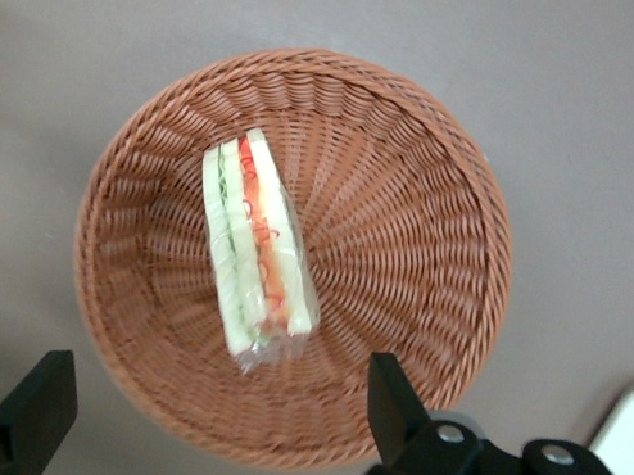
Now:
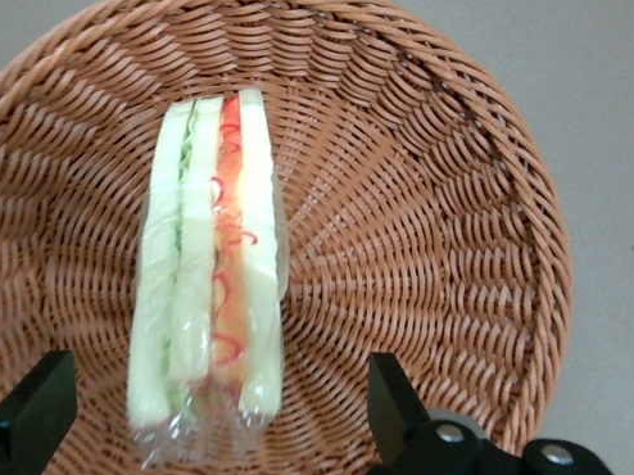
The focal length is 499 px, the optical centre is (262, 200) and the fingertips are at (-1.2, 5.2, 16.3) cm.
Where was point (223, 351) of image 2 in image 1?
[272, 303]
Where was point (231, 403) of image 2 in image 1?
[282, 331]
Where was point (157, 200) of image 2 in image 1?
[213, 223]
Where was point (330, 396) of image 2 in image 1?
[365, 319]
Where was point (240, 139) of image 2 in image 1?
[254, 167]
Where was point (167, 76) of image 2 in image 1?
[196, 134]
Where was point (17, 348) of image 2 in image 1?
[138, 309]
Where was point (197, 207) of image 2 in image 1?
[238, 222]
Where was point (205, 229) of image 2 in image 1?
[246, 234]
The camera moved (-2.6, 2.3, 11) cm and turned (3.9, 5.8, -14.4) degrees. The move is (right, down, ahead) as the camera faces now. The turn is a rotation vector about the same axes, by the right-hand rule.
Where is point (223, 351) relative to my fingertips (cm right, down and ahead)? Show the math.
In image 1: (272, 303)
Lens distortion: small
Without the rotation = (272, 303) rotated by (-3.9, -5.8, 14.4) degrees = (191, 332)
Shift in x = 191 - 223 = -32 px
Pixels from centre = 191 - 262 = -71 px
Depth = (focal length * move right - pixels from centre * move ahead) / shift = (499 * (-2.6) - (-71) * 11) / (-32) = (-1297.4 - (-781)) / (-32) = -516.4 / (-32) = 16.1 cm
Right of the camera = (x - centre x) * depth / focal length = (223 - 262) * 16.1 / 499 = -1.3 cm
Down from the camera = (y - centre y) * depth / focal length = (351 - 200) * 16.1 / 499 = 4.9 cm
Offset = (right, down, depth) - fingertips = (-1.3, 4.9, 16.1) - (-1.2, 5.2, 16.3) = (-0.1, -0.3, -0.2) cm
Would the fingertips close on that exact spot? yes
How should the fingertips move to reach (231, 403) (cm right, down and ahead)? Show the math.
In image 1: (282, 331)
Lens distortion: small
Without the rotation = (282, 331) rotated by (-3.9, -5.8, 14.4) degrees = (193, 363)
Shift in y = 363 - 403 = -40 px
Pixels from centre = 363 - 200 = 163 px
Depth = (focal length * move down - pixels from centre * move ahead) / shift = (499 * 2.3 - 163 * 11) / (-40) = (1147.7 - 1793) / (-40) = -645.3 / (-40) = 16.1 cm
Right of the camera = (x - centre x) * depth / focal length = (231 - 262) * 16.1 / 499 = -1.0 cm
Down from the camera = (y - centre y) * depth / focal length = (403 - 200) * 16.1 / 499 = 6.5 cm
Offset = (right, down, depth) - fingertips = (-1.0, 6.5, 16.1) - (-1.2, 5.2, 16.3) = (0.2, 1.3, -0.2) cm
Would the fingertips close on that exact spot? maybe
